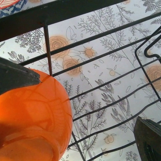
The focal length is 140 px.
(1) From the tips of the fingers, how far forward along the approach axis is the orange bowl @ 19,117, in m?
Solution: 0.008 m
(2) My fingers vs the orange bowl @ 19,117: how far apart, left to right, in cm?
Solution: Left: 3.1 cm
